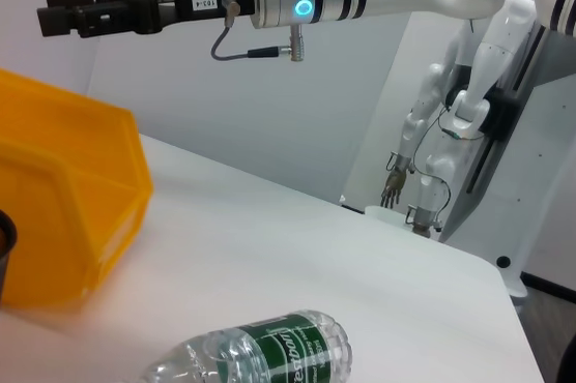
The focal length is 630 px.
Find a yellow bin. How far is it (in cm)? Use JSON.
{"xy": [48, 208], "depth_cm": 39.3}
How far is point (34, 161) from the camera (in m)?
0.381
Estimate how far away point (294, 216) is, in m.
0.739
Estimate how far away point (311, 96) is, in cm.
86.0
